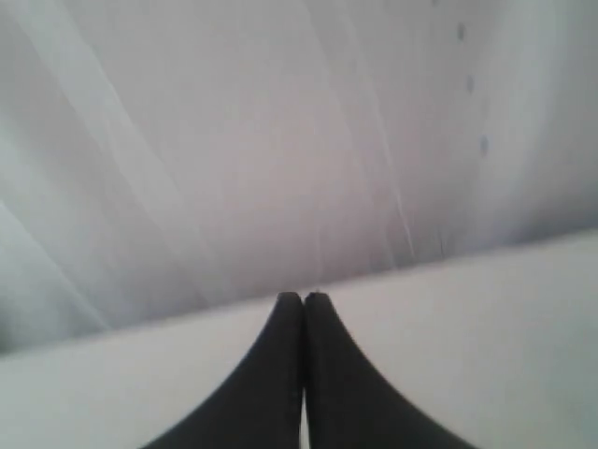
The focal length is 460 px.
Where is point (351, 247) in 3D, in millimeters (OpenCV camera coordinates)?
(88, 70, 738)

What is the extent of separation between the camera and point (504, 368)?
1.754 ft

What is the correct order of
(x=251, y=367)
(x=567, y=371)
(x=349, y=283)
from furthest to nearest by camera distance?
(x=349, y=283)
(x=567, y=371)
(x=251, y=367)

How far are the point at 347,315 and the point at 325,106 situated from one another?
304 mm

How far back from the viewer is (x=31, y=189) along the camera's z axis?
2.203ft

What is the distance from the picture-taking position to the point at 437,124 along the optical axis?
2.071 ft

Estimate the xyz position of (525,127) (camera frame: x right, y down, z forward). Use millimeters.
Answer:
(314, -105, 638)

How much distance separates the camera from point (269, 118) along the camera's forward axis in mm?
620

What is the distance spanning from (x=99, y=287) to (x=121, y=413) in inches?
9.00

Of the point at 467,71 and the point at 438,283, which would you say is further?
the point at 438,283

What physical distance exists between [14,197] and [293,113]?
0.427 metres

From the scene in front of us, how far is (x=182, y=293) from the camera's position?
784 mm

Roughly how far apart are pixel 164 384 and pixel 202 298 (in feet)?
0.560

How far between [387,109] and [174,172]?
0.311 metres

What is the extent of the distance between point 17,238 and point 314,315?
0.754 m

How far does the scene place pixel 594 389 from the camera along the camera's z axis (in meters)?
0.484

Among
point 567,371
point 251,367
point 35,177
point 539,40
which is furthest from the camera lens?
point 35,177

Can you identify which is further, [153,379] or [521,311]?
[153,379]

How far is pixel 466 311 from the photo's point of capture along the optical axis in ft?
2.064

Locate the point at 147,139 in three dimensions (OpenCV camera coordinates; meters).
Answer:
(-0.206, -0.088, 0.635)

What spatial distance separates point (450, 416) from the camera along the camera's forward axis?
498 mm

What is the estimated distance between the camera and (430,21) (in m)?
0.563

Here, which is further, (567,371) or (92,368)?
(92,368)
